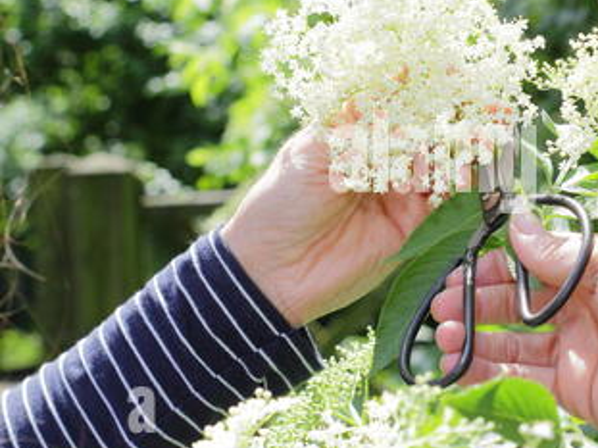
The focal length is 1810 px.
What's the z-distance of the scissors near (468, 262) from the camera? [cm] Use a full sentence.
The estimated depth of the scissors near (468, 262) from the camera is 108.5 centimeters.
